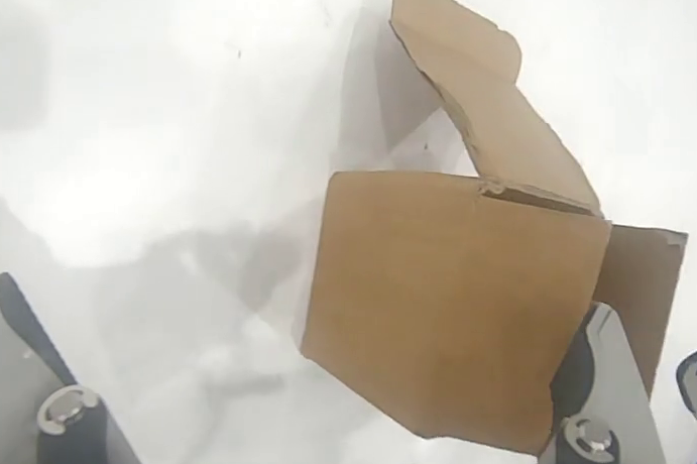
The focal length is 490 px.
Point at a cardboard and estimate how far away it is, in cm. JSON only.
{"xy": [453, 294], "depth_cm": 14.3}
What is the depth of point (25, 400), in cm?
8.6
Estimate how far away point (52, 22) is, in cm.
14.2
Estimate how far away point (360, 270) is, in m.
0.18
